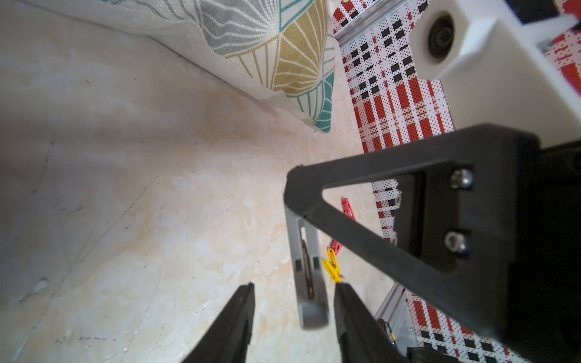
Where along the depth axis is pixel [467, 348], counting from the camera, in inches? 21.0 in
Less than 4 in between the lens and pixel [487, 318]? yes
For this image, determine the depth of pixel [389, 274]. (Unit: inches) 2.8 in
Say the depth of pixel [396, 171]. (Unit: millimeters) 77 mm
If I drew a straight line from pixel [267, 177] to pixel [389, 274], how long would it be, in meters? 0.237 m
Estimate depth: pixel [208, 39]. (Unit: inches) 6.2 in
